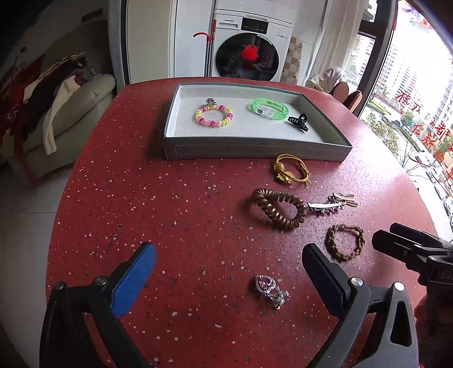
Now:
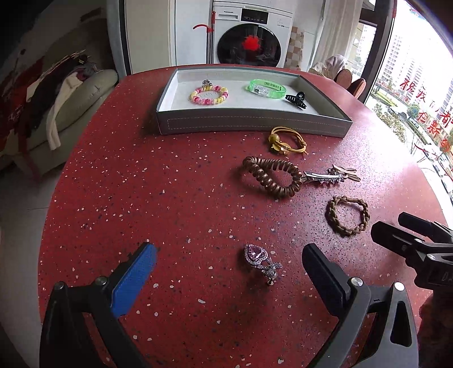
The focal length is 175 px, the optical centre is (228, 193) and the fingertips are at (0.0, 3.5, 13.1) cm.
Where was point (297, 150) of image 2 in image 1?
[300, 180]
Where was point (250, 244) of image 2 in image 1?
[261, 275]
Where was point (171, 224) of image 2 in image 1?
[185, 256]
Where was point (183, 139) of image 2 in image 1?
[190, 166]
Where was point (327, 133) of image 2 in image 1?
[327, 158]
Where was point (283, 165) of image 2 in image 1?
[289, 198]
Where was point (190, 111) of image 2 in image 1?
[198, 138]
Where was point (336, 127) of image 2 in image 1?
[336, 152]
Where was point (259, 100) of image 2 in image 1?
[263, 121]
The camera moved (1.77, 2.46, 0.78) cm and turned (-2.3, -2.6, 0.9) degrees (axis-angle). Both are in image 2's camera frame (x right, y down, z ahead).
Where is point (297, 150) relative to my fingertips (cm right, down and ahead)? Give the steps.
Same point in image 1: (300, 180)
Lens distortion: too large to triangulate
Depth ≈ 18.7 cm
Right of the camera ≈ 7.9 cm
Down from the camera ≈ -5.0 cm
From the fingertips = (right, down, depth) - fingertips = (7.9, -5.0, 18.7) - (0.0, 3.5, 13.1) = (7.9, -8.5, 5.6) cm
Would closing now pinch that exact spot? no
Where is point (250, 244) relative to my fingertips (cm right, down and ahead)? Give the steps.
Same point in image 1: (261, 275)
Lens distortion: too large to triangulate
Depth ≈ 12.7 cm
Right of the camera = (x - centre x) × depth / focal length = (250 - 228) × 12.7 / 175 = 1.6 cm
Down from the camera = (y - centre y) × depth / focal length = (244 - 193) × 12.7 / 175 = 3.7 cm
From the fingertips = (right, down, depth) - fingertips = (1.6, 3.7, 12.7) - (0.0, 3.5, 13.1) = (1.6, 0.2, -0.4) cm
Would closing now pinch that exact spot? yes
